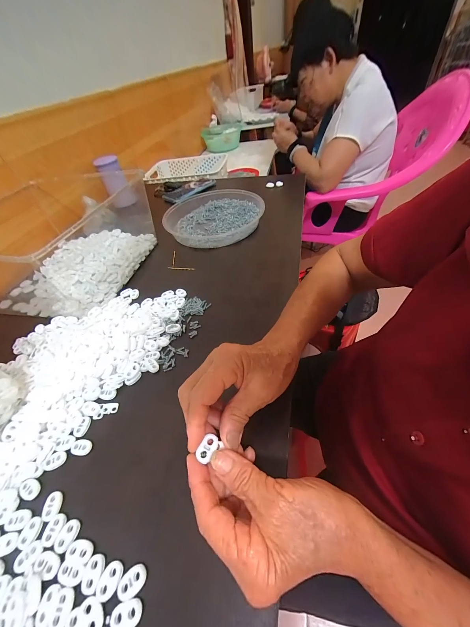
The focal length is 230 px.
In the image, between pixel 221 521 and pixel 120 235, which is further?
pixel 120 235

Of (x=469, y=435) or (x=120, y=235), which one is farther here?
(x=120, y=235)

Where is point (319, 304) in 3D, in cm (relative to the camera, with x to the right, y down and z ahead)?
(10.3, -1.1, 28.6)

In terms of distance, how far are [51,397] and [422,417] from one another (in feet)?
1.322

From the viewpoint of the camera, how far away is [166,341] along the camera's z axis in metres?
0.340

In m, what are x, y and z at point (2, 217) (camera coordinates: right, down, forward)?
(-0.504, -0.209, 0.509)

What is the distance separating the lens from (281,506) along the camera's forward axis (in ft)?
0.490

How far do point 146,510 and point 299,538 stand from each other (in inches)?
6.05

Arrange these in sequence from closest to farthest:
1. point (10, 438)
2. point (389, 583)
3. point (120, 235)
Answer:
1. point (389, 583)
2. point (10, 438)
3. point (120, 235)

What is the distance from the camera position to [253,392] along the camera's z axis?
195mm

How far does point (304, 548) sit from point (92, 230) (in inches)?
28.07

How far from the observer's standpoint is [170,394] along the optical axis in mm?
298

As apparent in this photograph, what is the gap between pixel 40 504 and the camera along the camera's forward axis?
230 millimetres

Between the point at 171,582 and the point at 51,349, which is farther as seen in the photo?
the point at 51,349

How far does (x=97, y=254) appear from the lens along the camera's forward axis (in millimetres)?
492

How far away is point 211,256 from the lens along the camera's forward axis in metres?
0.482

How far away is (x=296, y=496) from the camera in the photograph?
154 mm

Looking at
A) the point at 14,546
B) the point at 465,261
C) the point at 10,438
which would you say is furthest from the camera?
the point at 10,438

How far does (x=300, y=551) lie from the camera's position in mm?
139

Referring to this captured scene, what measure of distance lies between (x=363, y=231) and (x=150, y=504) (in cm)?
123.4

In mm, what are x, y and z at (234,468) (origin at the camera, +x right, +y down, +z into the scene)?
(-1, 118, 178)

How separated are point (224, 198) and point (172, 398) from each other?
52.2 centimetres

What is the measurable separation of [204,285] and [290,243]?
22.6 centimetres
